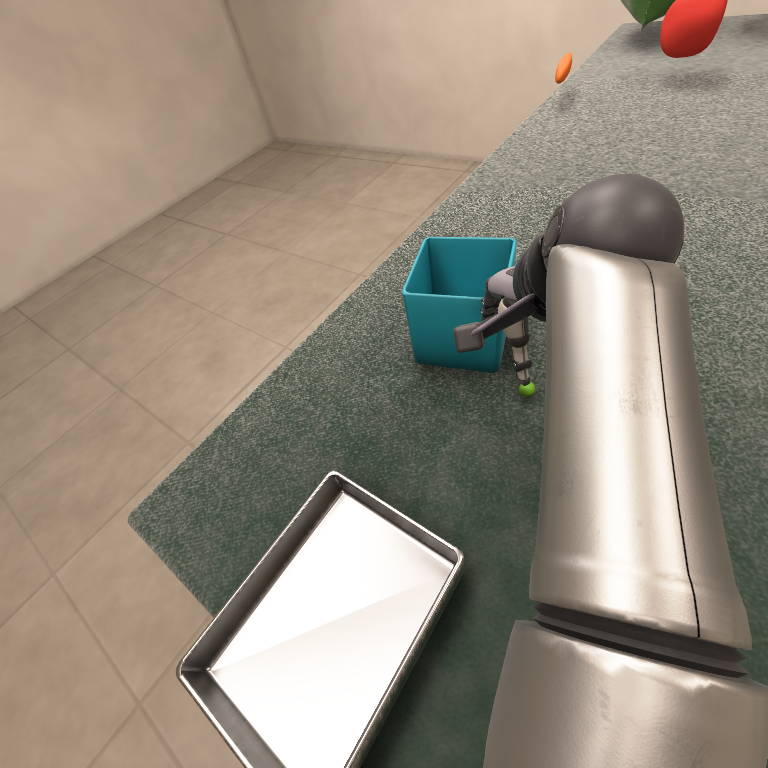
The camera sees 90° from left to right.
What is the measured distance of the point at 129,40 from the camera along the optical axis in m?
2.573

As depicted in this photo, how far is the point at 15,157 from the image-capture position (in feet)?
7.713

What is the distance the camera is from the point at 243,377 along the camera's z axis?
1781 mm

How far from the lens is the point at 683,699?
0.345ft

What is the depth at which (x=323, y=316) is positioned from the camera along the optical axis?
6.388 feet

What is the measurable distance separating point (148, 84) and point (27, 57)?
679 mm

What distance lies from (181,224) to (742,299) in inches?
129.75

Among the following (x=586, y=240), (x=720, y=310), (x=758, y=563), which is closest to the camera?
(x=586, y=240)

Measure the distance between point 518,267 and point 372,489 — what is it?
1.041 feet

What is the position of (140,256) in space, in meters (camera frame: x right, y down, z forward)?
(-1.711, -0.896, 2.705)

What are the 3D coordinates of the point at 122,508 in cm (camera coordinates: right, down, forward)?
(-99.5, 47.4, 146.5)

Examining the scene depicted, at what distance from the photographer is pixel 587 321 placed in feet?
0.576

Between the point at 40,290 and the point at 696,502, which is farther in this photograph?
the point at 40,290

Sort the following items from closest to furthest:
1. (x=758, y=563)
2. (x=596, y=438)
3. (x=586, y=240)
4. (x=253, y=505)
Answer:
(x=596, y=438) < (x=586, y=240) < (x=758, y=563) < (x=253, y=505)

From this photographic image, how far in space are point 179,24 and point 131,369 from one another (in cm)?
263.0

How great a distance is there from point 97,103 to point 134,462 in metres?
2.550

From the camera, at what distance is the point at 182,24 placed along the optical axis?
9.091 ft

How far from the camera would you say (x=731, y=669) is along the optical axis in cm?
11.3

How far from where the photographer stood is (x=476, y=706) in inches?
13.50

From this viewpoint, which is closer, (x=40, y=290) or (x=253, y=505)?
(x=253, y=505)

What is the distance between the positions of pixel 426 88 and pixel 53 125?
7.833 ft

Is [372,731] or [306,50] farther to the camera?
[306,50]

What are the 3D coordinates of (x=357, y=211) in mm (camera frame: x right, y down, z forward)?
(-175, -1140, 2545)
